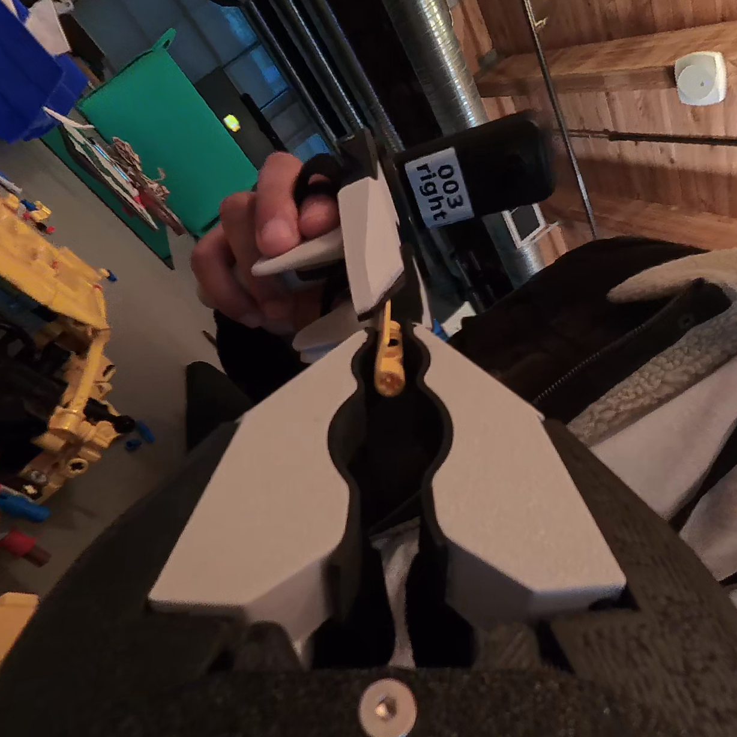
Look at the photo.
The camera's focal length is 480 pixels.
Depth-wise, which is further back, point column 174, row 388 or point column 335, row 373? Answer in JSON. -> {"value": "point column 174, row 388"}
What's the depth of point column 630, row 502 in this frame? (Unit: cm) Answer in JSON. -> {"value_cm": 7.5}
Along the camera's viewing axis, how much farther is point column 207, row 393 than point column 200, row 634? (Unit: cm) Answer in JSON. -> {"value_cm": 38.3}
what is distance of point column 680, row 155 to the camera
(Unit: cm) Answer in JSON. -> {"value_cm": 319.9}
